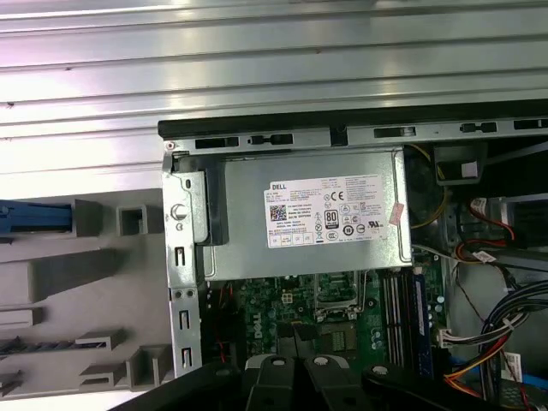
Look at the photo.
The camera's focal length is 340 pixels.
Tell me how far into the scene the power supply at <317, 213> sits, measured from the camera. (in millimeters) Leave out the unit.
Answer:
220
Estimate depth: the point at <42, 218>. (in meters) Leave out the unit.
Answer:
0.289
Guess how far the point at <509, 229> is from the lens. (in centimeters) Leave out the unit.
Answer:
29.0
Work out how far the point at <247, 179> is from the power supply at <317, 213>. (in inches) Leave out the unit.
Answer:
2.0
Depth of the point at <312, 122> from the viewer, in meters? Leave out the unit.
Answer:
0.210
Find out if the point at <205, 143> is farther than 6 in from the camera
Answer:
yes
